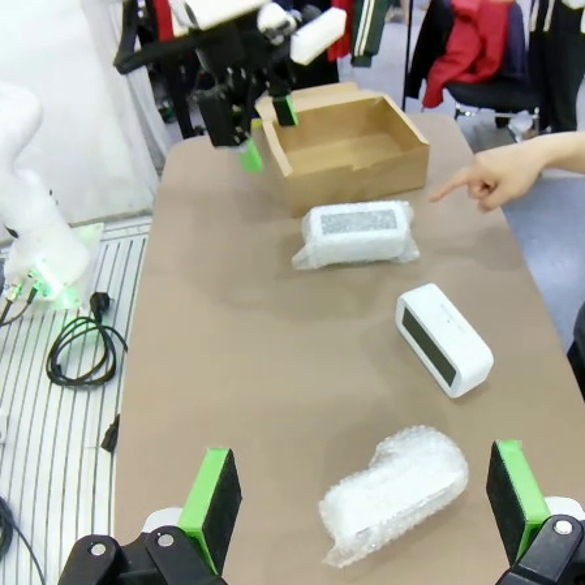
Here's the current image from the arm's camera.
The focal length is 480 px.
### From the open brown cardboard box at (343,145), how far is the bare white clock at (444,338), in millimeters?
About 508 millimeters

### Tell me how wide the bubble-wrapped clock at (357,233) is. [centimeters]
About 9.0 centimeters

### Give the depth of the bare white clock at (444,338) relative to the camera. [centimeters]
About 53.8 centimeters

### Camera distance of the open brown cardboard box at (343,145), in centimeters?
About 87.3 centimeters

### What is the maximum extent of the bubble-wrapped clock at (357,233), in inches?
About 6.0 inches

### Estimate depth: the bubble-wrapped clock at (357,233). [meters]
About 0.658 meters

